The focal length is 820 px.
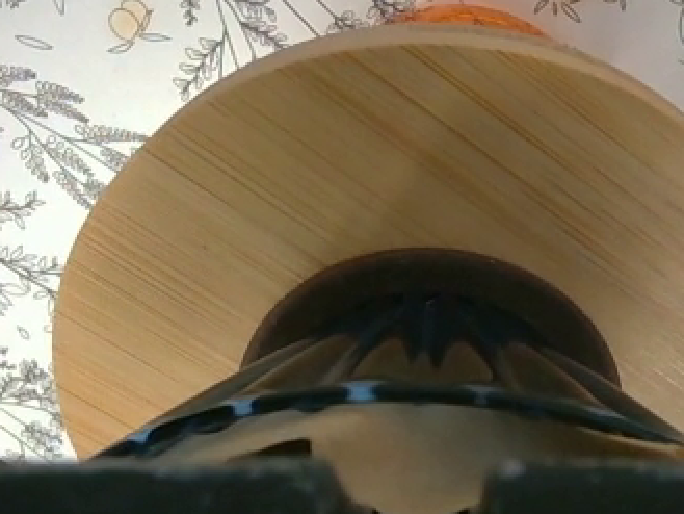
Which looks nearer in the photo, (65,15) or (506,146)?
(506,146)

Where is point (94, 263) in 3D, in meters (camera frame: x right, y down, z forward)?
(-0.035, 0.001, 0.123)

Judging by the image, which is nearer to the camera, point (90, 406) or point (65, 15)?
point (90, 406)

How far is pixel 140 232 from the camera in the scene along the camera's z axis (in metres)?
0.120

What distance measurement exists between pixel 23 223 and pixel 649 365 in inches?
9.03

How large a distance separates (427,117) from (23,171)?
209mm

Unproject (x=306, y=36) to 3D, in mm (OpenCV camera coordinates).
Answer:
(-10, -67, 247)

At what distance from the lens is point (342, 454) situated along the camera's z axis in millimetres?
78

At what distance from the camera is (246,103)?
0.109 metres

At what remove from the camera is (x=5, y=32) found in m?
0.259

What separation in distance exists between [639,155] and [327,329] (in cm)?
4.9

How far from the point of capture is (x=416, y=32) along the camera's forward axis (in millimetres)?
105

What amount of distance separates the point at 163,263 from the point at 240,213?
1.4cm

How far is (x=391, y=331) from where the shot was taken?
10.5cm

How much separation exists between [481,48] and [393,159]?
0.019 metres

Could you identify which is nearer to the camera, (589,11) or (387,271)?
(387,271)

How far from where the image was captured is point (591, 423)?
8.1 centimetres

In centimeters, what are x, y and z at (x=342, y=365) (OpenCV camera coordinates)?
(0.0, 1.2, 9.2)

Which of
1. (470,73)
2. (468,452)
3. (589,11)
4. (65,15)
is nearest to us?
(468,452)

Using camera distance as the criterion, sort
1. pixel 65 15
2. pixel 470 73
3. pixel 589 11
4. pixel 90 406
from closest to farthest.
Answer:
pixel 470 73
pixel 90 406
pixel 589 11
pixel 65 15

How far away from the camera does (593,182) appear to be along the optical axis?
110 millimetres

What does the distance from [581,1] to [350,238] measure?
152 millimetres

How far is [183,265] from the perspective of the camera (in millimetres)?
122
